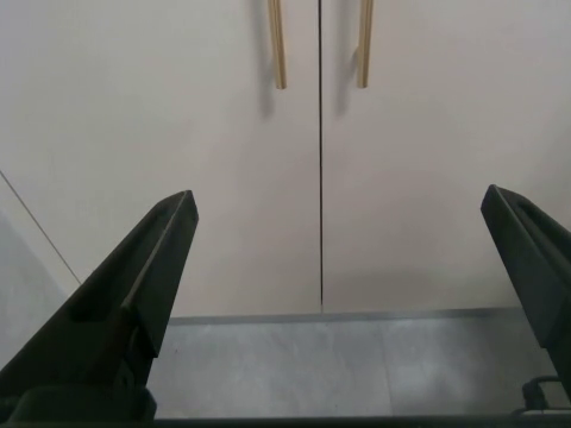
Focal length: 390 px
**Question:** At what distance from the camera does the surface at [426, 55] appear? Tell me briefly.
**Answer:** That's 403 mm.

**Question:** Next, the distance between the surface at [22, 213] and the surface at [401, 100]. Tell me briefly.
**Answer:** Approximately 545 mm.

**Question:** What's the camera's distance to the surface at [401, 100]? Tell me briefly.
**Answer:** The depth is 439 mm.

**Question:** the depth at the surface at [393, 318]? Tell me briefly.
**Answer:** Somewhere near 728 mm.

**Question:** What depth does the camera see the surface at [563, 145] at? Tell me briefly.
**Answer:** It's roughly 467 mm from the lens.

**Question:** Which one is deeper in the image, the surface at [22, 213] or the surface at [390, 332]? Tell me briefly.
**Answer:** It would be the surface at [390, 332].

